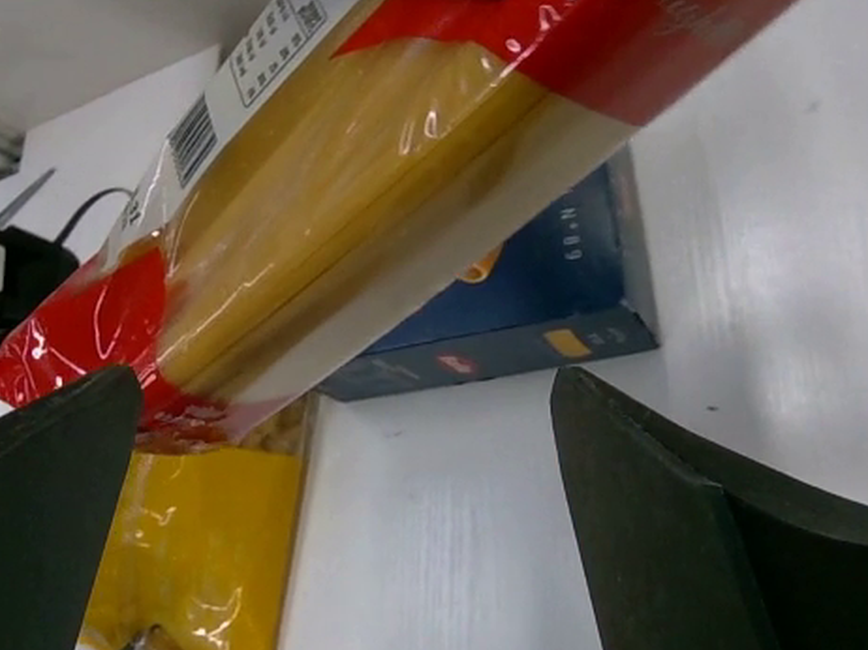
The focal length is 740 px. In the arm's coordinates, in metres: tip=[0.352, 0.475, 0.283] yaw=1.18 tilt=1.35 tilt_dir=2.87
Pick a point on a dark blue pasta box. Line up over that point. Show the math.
Dark blue pasta box: pixel (562, 299)
Spot straight below the gripper: (617, 533)
Gap right in the picture ~ 0.004 m
Gap up in the picture ~ 0.092 m
Picture right, in the arm's axes = (cos(yaw), sin(yaw)) = (cos(1.18), sin(1.18)) = (0.381, 0.925)
Picture up, in the arm's axes = (-sin(yaw), cos(yaw)) = (-0.925, 0.381)
Move = gap right * picture right + gap up * picture up = 0.004 * (0.381, 0.925) + 0.092 * (-0.925, 0.381) = (-0.084, 0.039) m
New position = tip + move = (0.352, 0.475) + (-0.084, 0.039) = (0.268, 0.514) m
Distance to move = sqrt((-0.084)**2 + 0.039**2) = 0.093 m
Lined up already (within 0.02 m)? 0.093 >= 0.02, so no
